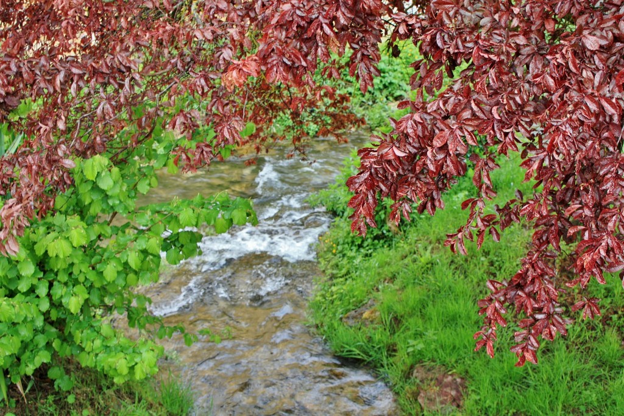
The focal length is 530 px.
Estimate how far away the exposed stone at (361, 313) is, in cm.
502.0
